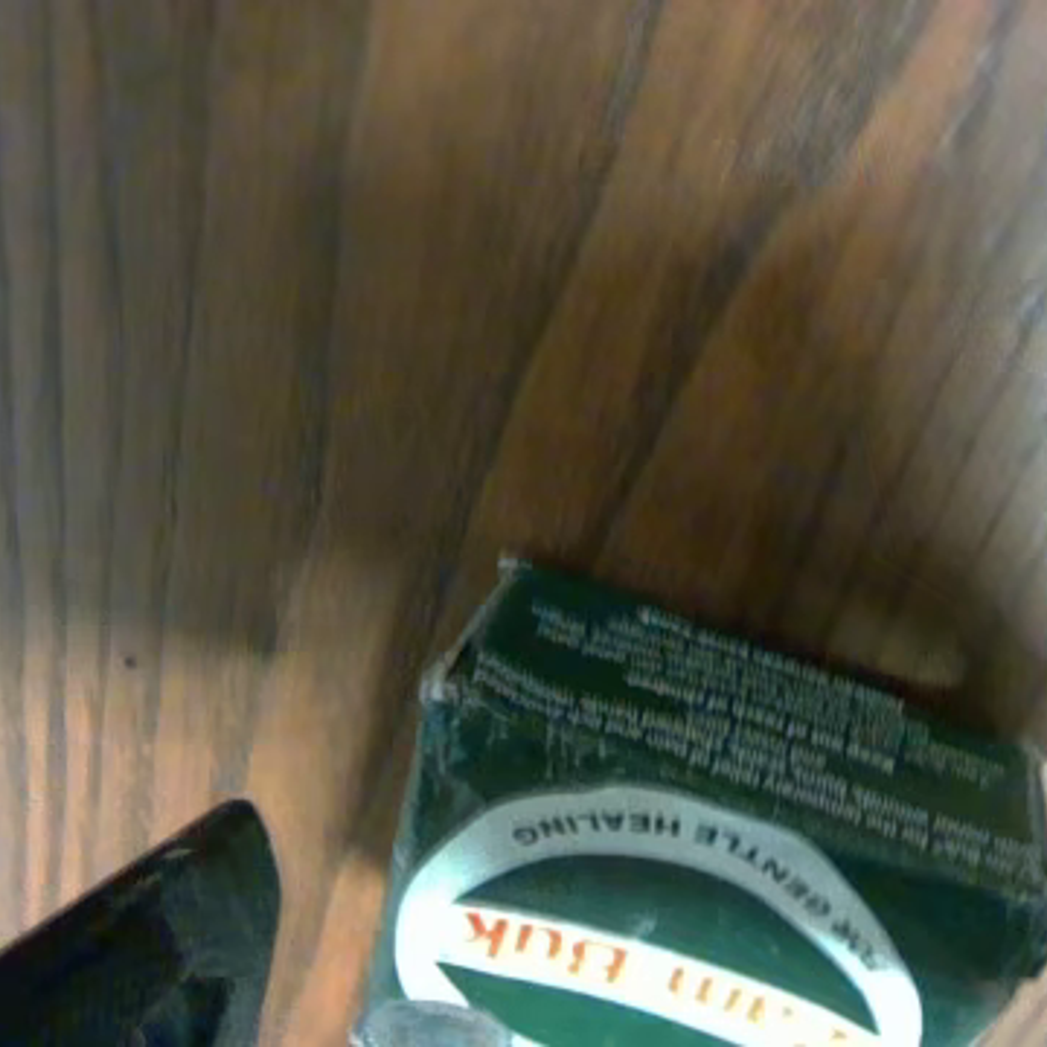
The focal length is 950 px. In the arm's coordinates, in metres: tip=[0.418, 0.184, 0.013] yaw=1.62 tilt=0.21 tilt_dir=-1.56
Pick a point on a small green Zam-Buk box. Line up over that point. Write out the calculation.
Small green Zam-Buk box: at (725, 859)
Going straight down, the gripper lands at: (661, 865)
Offset right in the image ≈ 0.007 m
Offset up in the image ≈ 0.007 m
Image right, in the arm's axes = (cos(yaw), sin(yaw)) = (cos(1.62), sin(1.62)) = (-0.049, 0.999)
Image up, in the arm's axes = (-sin(yaw), cos(yaw)) = (-0.999, -0.049)
Move = offset right · image right + offset up · image up = 0.007 · (-0.049, 0.999) + 0.007 · (-0.999, -0.049) = (-0.007, 0.007) m
New position = tip + move = (0.418, 0.184) + (-0.007, 0.007) = (0.411, 0.191) m
Length of the move = √((-0.007)² + 0.007²) = 0.010 m
Lined up already (within 0.02 m)? 0.010 < 0.02, so yes
